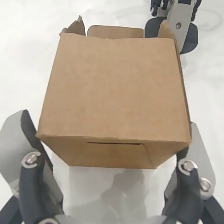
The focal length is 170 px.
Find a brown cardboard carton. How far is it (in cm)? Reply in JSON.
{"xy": [116, 89], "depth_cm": 10.0}
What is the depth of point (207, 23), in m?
0.257
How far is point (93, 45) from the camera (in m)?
0.118
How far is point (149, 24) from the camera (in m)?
0.176
